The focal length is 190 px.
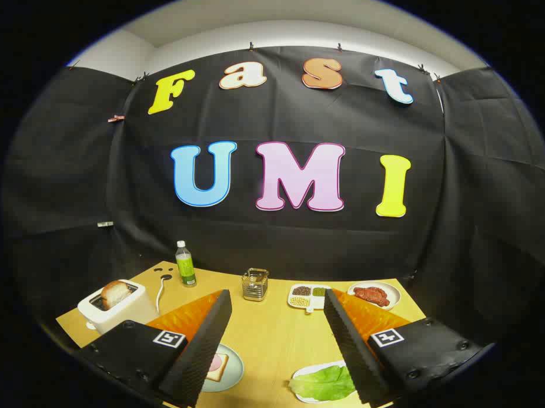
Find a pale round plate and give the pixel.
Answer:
(236, 377)

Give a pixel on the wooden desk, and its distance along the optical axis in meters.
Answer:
[270, 342], 0.373 meters

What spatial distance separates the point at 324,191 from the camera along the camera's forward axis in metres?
0.744

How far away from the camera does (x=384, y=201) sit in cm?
71.6

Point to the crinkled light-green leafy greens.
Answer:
(324, 383)

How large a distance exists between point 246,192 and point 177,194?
34.5cm

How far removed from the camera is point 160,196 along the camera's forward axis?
858 millimetres

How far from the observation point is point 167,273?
74.5 centimetres

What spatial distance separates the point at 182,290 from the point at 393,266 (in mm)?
923

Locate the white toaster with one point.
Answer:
[106, 315]

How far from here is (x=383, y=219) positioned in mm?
723

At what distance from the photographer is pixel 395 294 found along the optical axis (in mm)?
493

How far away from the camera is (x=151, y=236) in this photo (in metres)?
0.895

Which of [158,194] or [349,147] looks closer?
[349,147]

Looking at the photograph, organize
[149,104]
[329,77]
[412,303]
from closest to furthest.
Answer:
1. [412,303]
2. [329,77]
3. [149,104]

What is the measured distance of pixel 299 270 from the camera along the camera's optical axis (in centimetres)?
78.8

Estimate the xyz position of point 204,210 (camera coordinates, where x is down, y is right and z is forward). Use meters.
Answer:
(0.030, -0.303, 0.827)

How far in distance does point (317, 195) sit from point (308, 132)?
11.79 inches

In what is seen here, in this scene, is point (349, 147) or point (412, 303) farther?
point (349, 147)

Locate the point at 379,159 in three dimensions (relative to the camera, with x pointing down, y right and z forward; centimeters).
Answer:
(-21.9, 44.4, 70.2)

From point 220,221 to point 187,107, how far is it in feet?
2.241
